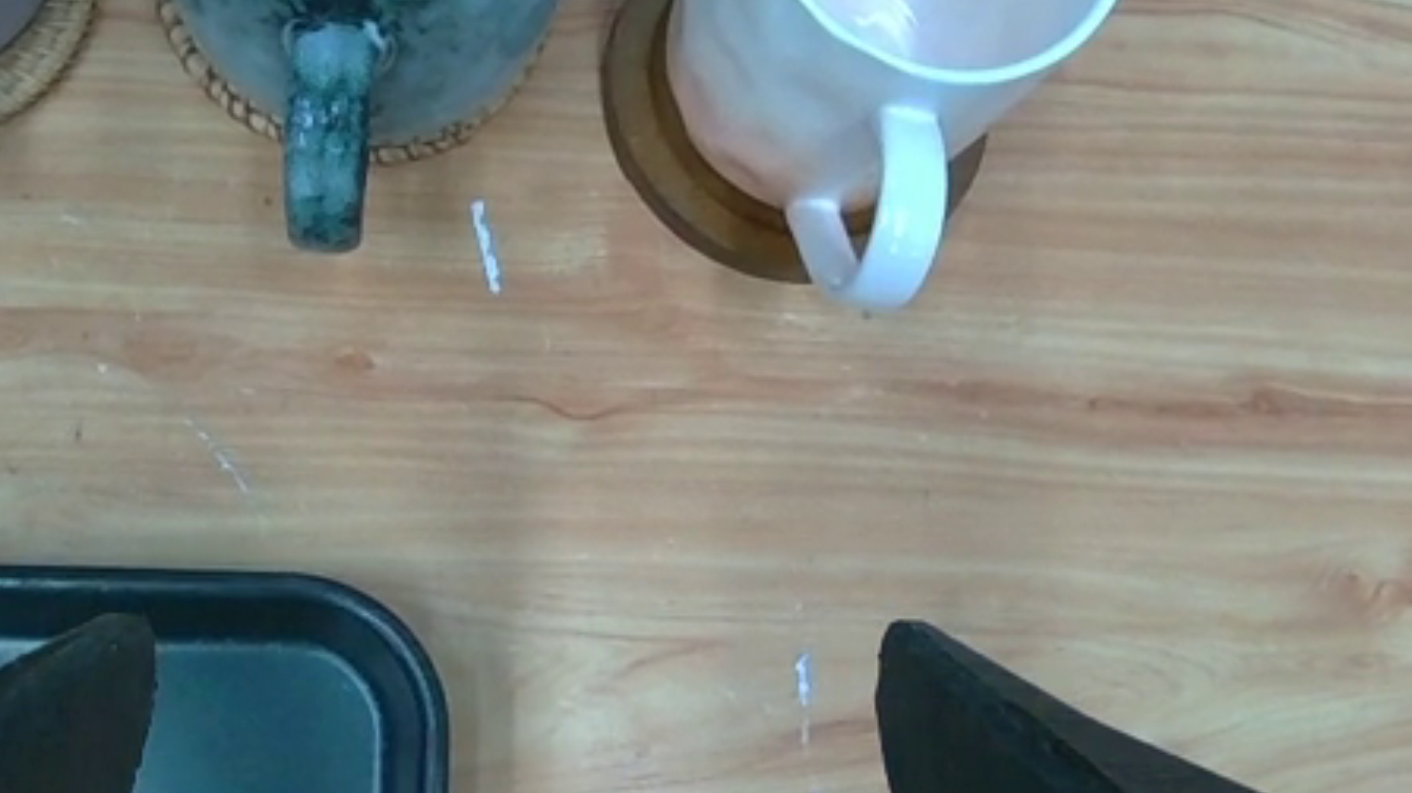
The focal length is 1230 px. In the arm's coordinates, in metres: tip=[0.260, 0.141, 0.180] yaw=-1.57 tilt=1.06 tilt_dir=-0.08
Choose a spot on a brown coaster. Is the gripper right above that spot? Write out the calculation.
Brown coaster: pixel (731, 225)
Going straight down, the gripper lands at: (452, 692)
Gap right in the image ≈ 0.073 m
Gap up in the image ≈ 0.124 m
Image right, in the arm's axes = (cos(yaw), sin(yaw)) = (cos(-1.57), sin(-1.57)) = (0.001, -1.000)
Image up, in the arm's axes = (-sin(yaw), cos(yaw)) = (1.000, 0.001)
Move = gap right × image right + gap up × image up = 0.073 × (0.001, -1.000) + 0.124 × (1.000, 0.001) = (0.124, -0.073) m
New position = tip + move = (0.260, 0.141) + (0.124, -0.073) = (0.384, 0.068) m
Length of the move = √(0.124² + (-0.073)²) = 0.144 m
Lined up (within 0.02 m)? 0.144 ≥ 0.02, so no
